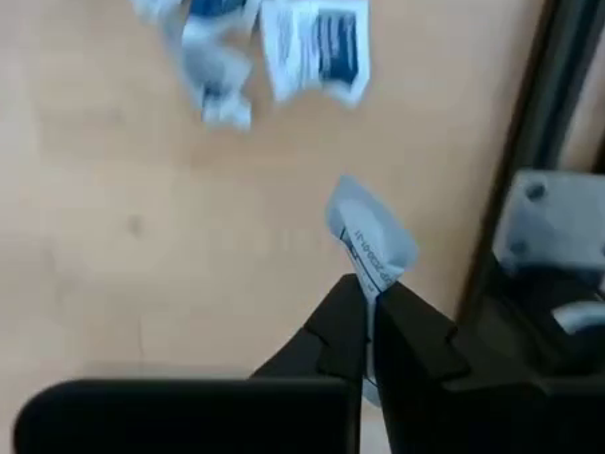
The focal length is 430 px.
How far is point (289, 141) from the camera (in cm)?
21.6
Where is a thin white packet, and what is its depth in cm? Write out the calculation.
Position in the image: (313, 24)
Endpoints: (265, 50), (368, 50)
Size in pixels = 368 − 265 = 103 px
Actual size ≈ 4.7 cm
Depth = focal length × actual size / size in pixels = 430 × 4.7 / 103 = 19.6 cm
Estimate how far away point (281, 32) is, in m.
0.186
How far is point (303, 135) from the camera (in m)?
0.216
